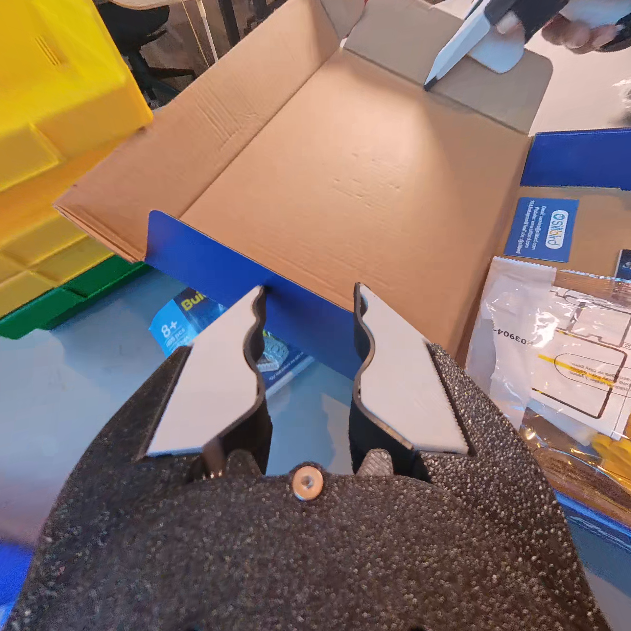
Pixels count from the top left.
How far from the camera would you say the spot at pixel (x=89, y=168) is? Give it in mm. Depth: 185 mm.
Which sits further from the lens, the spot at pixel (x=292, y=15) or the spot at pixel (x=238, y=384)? The spot at pixel (x=292, y=15) is farther.
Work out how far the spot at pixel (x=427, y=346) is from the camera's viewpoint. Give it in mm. 92 mm.
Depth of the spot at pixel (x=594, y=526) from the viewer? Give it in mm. That's 149 mm.
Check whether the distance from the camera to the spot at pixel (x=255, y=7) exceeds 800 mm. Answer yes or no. yes
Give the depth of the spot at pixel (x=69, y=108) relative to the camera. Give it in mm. It's roughly 158 mm from the lens.
